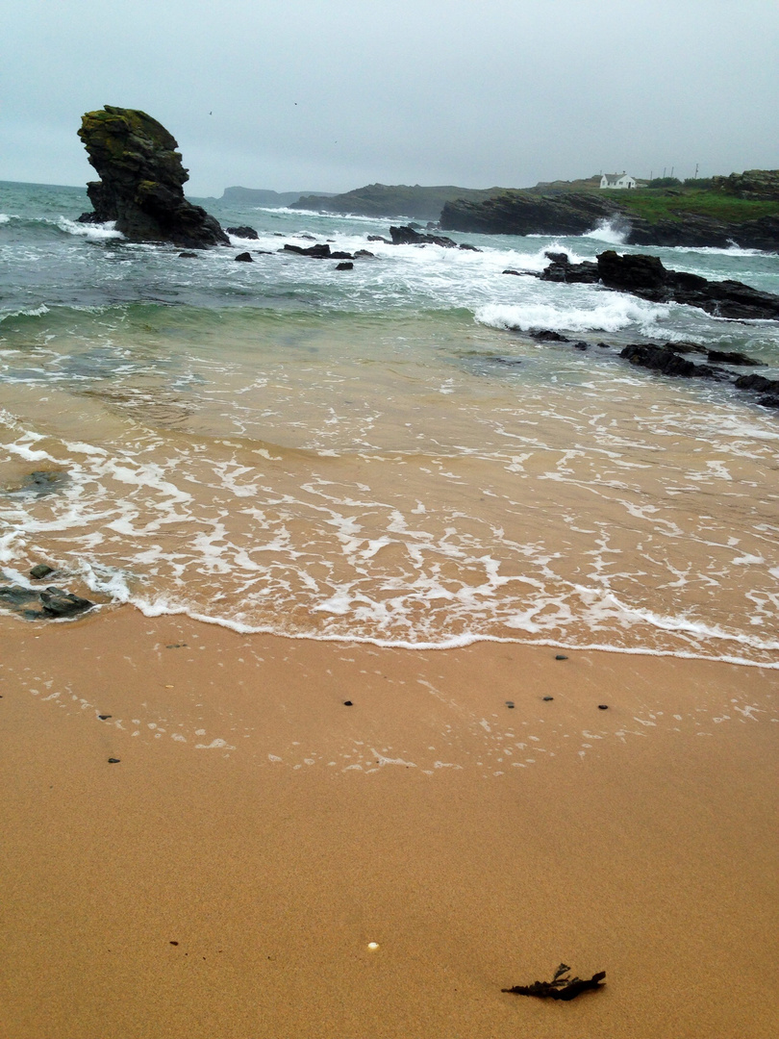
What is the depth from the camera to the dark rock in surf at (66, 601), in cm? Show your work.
Opposite edges: (40, 592), (89, 608)
Real size across the line of sight: about 31.6 cm
Size in the image = sqrt((89 - 40)^2 + (608 - 592)^2) = 52 px
Focal length: about 690 px
Distance = focal length * real size / size in the image = 690 * 31.6 / 52 = 419.3 cm
